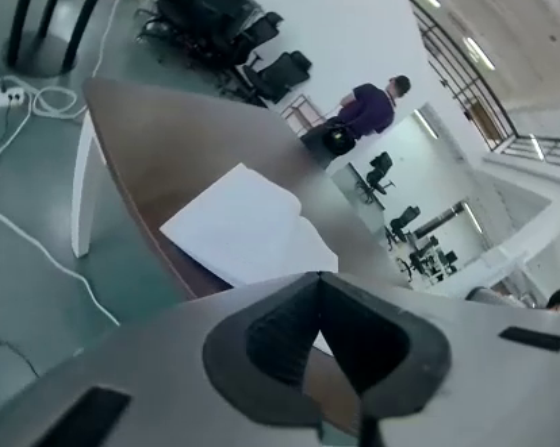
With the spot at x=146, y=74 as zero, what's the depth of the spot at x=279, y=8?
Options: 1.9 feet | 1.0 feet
1.9 feet

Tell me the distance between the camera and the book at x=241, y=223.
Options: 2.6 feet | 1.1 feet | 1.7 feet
1.1 feet

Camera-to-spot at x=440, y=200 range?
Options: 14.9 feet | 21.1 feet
14.9 feet

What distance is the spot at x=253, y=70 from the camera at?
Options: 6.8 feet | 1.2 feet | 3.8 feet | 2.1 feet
6.8 feet

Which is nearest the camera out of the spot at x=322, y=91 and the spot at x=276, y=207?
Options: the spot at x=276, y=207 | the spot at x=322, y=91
the spot at x=276, y=207

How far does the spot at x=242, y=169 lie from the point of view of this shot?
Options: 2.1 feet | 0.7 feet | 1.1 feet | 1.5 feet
1.5 feet

